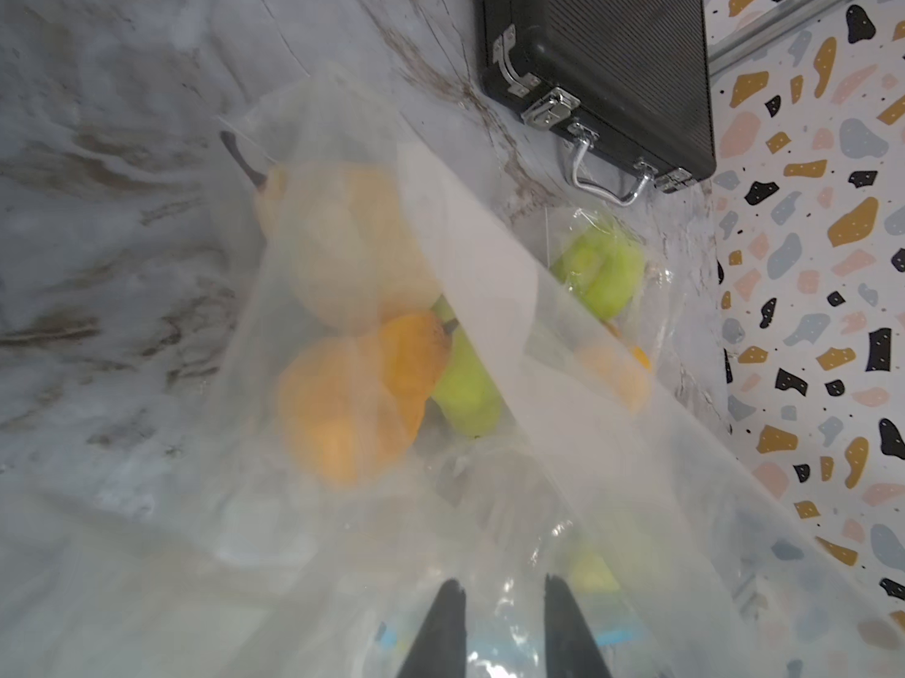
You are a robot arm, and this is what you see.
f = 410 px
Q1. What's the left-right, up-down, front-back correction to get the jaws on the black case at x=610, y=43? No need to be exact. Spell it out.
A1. Right by eight centimetres / up by fifteen centimetres / forward by thirty-three centimetres.

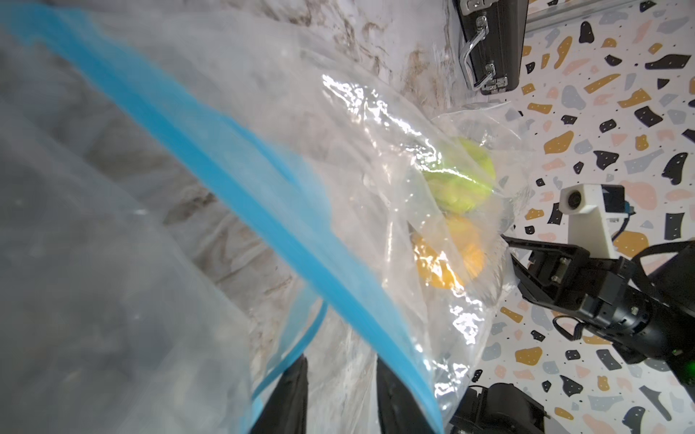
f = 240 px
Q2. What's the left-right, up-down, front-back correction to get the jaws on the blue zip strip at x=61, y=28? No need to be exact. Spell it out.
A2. Left by seven centimetres / up by ten centimetres / forward by one centimetre.

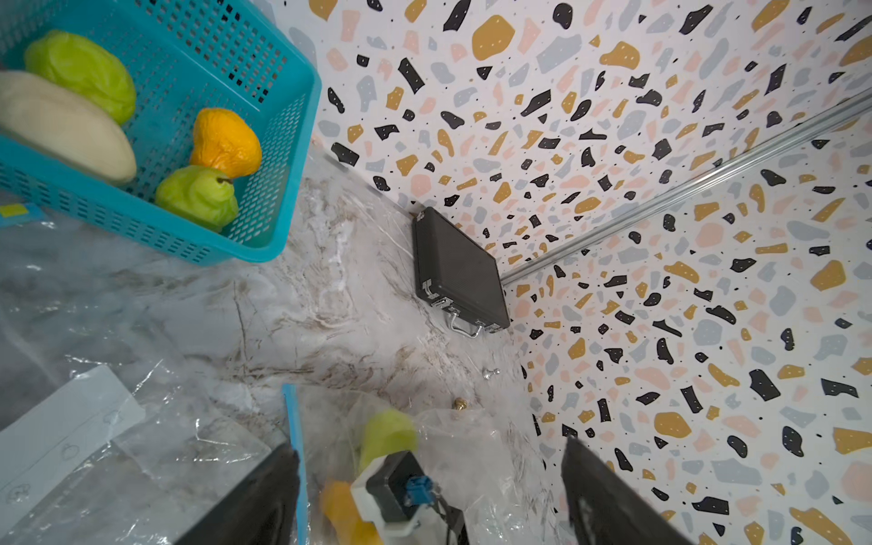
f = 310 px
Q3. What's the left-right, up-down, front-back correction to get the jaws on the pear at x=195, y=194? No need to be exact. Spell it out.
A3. Left by twenty-three centimetres / up by three centimetres / forward by twenty-four centimetres.

